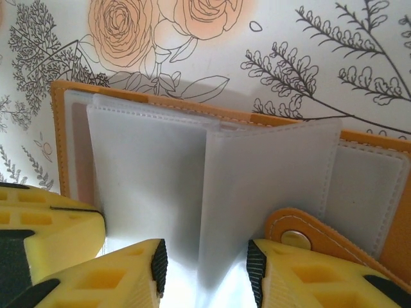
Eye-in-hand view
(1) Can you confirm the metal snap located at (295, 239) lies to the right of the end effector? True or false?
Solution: True.
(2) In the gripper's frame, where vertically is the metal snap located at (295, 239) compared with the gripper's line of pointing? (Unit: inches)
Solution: up by 0.6
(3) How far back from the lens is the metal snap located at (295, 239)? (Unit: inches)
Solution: 3.0
